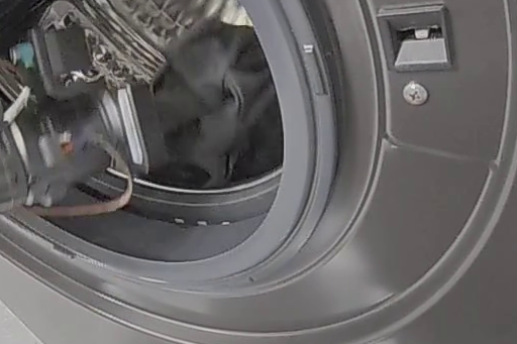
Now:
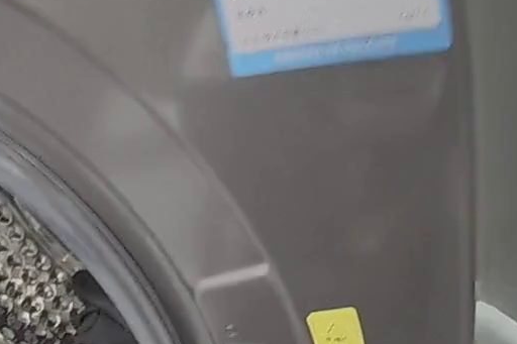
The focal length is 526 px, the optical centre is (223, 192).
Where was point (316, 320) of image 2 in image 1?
out of view
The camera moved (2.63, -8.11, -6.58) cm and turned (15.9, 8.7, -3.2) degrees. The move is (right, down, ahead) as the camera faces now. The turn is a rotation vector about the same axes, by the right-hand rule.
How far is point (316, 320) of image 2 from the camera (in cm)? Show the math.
Match in image 1: out of view, so can't triangulate
Depth ~ 20.3 cm
